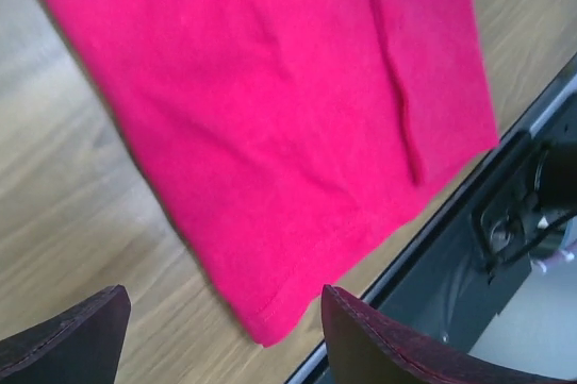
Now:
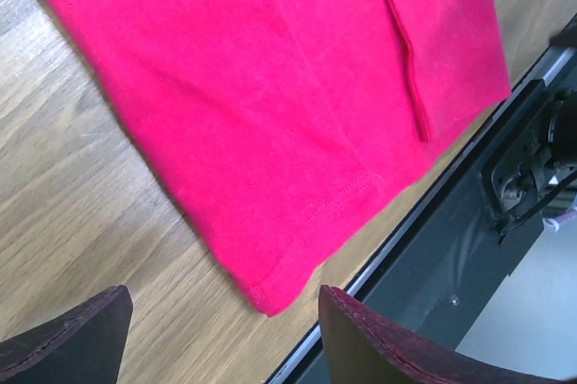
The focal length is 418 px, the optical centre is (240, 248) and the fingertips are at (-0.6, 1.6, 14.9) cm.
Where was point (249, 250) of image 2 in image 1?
[249, 282]
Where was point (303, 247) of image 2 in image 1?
[300, 281]
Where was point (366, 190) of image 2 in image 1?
[362, 229]
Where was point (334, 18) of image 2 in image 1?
[336, 69]
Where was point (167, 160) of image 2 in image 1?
[175, 194]
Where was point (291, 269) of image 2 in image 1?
[288, 301]
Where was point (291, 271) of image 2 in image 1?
[288, 303]
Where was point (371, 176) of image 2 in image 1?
[366, 215]
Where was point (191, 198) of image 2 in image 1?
[196, 231]
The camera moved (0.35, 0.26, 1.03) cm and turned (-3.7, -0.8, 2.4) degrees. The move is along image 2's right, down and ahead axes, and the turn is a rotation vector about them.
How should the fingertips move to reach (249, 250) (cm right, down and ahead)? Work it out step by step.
Match in image 1: (249, 282)
Lens distortion: small
Without the rotation = (249, 282) rotated by (3.7, 0.8, -2.4) degrees = (256, 254)
Disparity in x = 256 − 249 = 7 px, too small to triangulate
Depth by eye ≈ 22.4 cm
Right of the camera = (x − centre x) × depth ÷ focal length = (249 − 240) × 22.4 ÷ 418 = 0.5 cm
Down from the camera = (y − centre y) × depth ÷ focal length = (250 − 248) × 22.4 ÷ 418 = 0.1 cm
Offset = (right, down, depth) − fingertips = (0.5, 0.1, 22.4) − (-0.6, 1.6, 14.9) = (1.1, -1.5, 7.5) cm
Would closing now pinch that exact spot? no
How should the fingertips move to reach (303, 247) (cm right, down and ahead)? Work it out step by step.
Match in image 1: (300, 281)
Lens distortion: small
Without the rotation = (300, 281) rotated by (3.7, 0.8, -2.4) degrees = (307, 251)
Disparity in x = 307 − 303 = 4 px, too small to triangulate
Depth by eye ≈ 24.3 cm
Right of the camera = (x − centre x) × depth ÷ focal length = (303 − 240) × 24.3 ÷ 418 = 3.7 cm
Down from the camera = (y − centre y) × depth ÷ focal length = (247 − 248) × 24.3 ÷ 418 = -0.1 cm
Offset = (right, down, depth) − fingertips = (3.7, -0.1, 24.3) − (-0.6, 1.6, 14.9) = (4.3, -1.7, 9.4) cm
Would closing now pinch that exact spot? no
